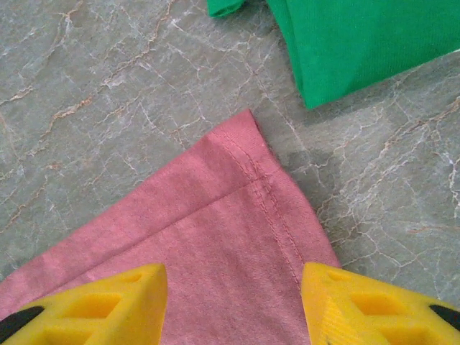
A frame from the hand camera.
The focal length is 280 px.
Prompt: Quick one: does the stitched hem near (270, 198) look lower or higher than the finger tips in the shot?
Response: The stitched hem near (270, 198) is higher in the shot.

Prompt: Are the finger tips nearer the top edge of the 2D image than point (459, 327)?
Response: Yes.

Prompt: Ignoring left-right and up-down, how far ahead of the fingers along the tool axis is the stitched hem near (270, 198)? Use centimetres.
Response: Approximately 3.8 cm.

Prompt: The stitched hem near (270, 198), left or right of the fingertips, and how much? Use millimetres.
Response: Roughly 16 mm right.

